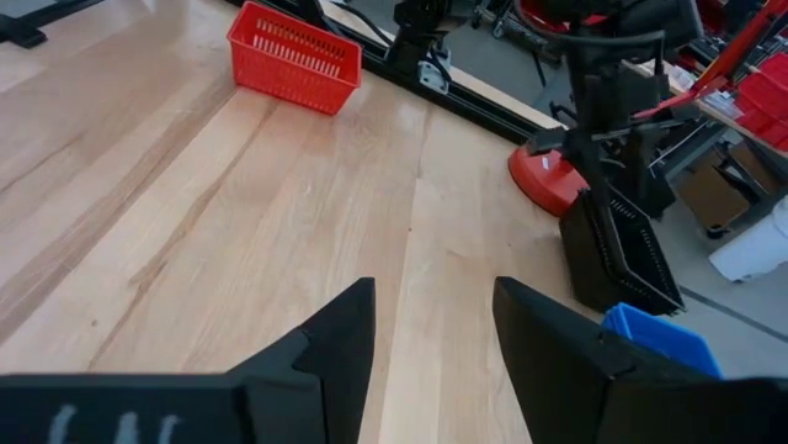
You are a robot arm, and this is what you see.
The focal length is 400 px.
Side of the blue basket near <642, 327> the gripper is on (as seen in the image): left
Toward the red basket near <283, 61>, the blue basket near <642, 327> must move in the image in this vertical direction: up.
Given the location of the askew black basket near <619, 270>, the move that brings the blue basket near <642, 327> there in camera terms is 4 mm to the left, 52 mm up and 33 mm forward.
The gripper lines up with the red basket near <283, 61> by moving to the left.
